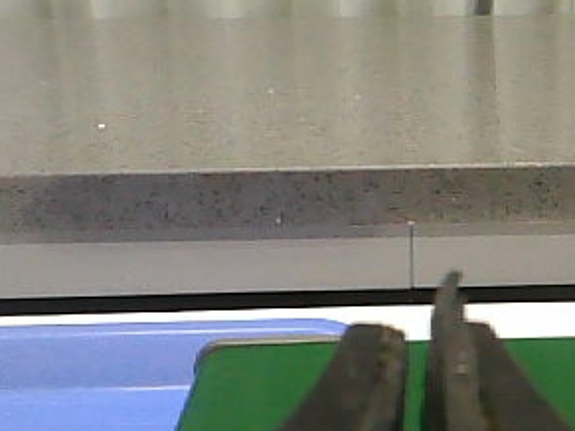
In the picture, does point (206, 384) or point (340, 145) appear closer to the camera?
point (206, 384)

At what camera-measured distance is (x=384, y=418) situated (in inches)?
3.37

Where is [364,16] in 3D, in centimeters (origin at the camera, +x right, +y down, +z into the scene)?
(8.1, -21.1, 102.7)

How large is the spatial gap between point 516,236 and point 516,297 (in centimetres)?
4.4

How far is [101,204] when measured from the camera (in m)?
0.63

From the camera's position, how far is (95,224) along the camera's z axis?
2.074 feet

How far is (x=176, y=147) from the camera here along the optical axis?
66.0 cm

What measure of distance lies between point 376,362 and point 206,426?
31.5cm

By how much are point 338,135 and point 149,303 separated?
16.6 centimetres

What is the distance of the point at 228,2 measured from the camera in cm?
104.4

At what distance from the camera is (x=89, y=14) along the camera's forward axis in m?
1.07

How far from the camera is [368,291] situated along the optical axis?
2.084 ft

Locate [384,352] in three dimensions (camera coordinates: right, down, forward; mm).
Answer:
(10, 14, 98)

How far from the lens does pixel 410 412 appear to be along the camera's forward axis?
9.6 centimetres

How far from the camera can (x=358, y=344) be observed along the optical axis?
0.10 metres

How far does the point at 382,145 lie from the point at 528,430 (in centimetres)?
56.2

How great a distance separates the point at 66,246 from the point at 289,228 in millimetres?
140

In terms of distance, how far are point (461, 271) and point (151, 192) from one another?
0.20 m

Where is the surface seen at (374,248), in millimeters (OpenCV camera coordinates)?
(55, 21, 621)
